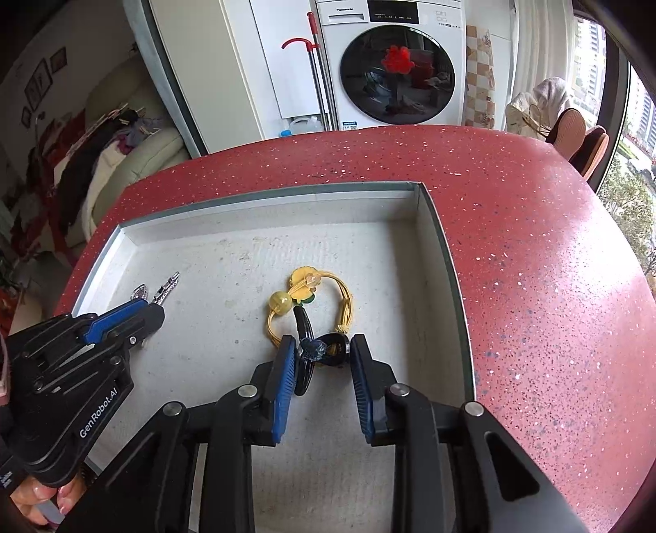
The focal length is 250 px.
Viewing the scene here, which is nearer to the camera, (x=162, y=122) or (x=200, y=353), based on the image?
(x=200, y=353)

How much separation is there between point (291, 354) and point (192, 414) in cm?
4.9

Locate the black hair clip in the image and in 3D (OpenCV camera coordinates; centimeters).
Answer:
[323, 348], at (0.1, 3.2, 11.7)

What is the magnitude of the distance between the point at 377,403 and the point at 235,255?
15.0cm

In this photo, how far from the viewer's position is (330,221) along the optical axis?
0.18 m

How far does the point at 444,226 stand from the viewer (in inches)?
6.75

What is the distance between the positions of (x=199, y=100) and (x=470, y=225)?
0.98 meters

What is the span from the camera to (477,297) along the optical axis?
136 millimetres

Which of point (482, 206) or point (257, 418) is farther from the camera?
point (482, 206)

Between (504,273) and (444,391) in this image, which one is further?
(504,273)

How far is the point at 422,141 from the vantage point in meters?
0.25

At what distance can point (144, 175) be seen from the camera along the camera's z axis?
0.64m

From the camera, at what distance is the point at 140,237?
211 millimetres

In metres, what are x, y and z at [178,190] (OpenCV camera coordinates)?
(-0.189, -0.119, 0.281)

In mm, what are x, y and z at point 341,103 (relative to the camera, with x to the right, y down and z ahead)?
(92, -776, 913)

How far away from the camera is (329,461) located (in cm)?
9.9

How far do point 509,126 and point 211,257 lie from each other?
1.01 metres

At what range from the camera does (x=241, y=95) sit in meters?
0.67

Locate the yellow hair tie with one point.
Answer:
(307, 296)
